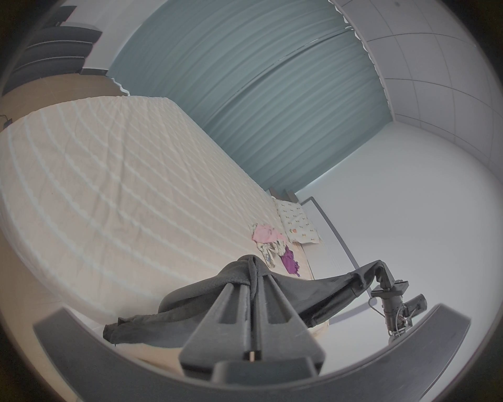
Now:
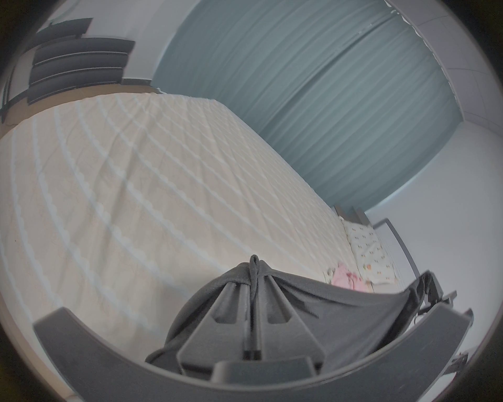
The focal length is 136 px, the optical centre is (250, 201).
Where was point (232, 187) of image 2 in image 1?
[182, 168]
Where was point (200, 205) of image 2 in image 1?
[164, 176]
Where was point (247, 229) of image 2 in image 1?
[192, 191]
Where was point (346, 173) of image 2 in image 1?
[277, 161]
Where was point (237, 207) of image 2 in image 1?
[185, 179]
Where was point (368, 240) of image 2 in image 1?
[295, 213]
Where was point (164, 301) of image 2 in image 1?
[152, 219]
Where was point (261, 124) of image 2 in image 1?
[205, 120]
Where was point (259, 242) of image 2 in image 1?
[200, 199]
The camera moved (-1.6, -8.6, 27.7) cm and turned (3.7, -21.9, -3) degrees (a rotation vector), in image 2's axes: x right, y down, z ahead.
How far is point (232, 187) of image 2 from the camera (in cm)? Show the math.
In image 1: (182, 168)
Lens distortion: too large to triangulate
Estimated depth ≈ 42.8 cm
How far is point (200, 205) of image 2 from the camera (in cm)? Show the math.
In image 1: (164, 176)
Lens distortion: too large to triangulate
Estimated depth ≈ 30.7 cm
